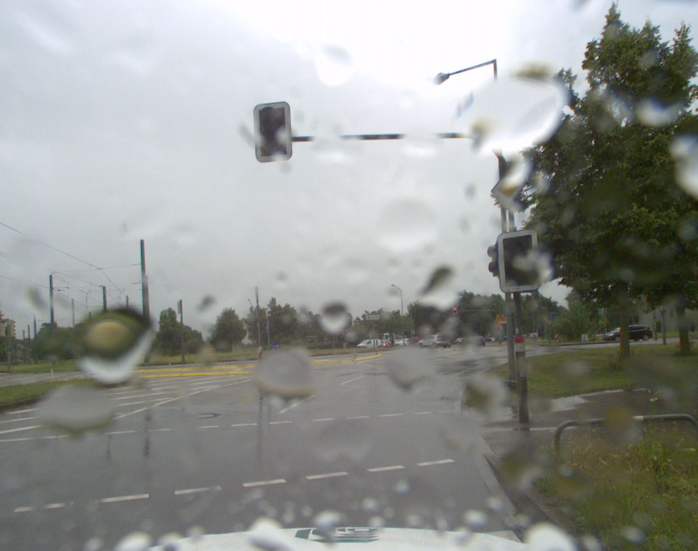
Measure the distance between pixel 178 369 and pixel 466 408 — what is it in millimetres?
19085

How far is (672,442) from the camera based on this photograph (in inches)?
191

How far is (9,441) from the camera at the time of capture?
7.46 metres

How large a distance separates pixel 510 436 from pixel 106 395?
1150cm

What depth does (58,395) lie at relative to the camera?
515 inches

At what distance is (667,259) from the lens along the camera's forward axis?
51.5 feet

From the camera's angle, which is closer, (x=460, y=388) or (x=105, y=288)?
(x=460, y=388)

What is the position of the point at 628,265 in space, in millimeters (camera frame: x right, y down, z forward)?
(9869, -221, 18390)

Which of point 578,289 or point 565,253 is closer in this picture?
point 565,253

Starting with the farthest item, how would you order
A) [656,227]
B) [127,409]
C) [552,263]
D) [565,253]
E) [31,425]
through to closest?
1. [552,263]
2. [565,253]
3. [656,227]
4. [127,409]
5. [31,425]

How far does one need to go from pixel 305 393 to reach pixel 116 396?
5.41 m

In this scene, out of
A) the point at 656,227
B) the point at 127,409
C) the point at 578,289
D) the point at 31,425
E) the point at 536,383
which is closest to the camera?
the point at 31,425

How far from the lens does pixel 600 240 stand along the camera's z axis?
15.2 meters

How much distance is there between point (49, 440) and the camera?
7.54 m

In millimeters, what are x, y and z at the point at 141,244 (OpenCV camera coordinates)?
(-14569, -1984, 34893)

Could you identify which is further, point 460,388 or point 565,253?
point 565,253

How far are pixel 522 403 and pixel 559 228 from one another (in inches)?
293

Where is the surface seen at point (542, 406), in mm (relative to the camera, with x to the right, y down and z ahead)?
(3804, 2602, 9808)

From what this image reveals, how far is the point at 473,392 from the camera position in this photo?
39.6 ft

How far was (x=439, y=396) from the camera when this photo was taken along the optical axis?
40.5 feet

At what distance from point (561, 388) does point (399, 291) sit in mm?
33556

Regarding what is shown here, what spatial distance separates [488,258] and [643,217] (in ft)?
26.0

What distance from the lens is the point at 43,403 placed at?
12.1m
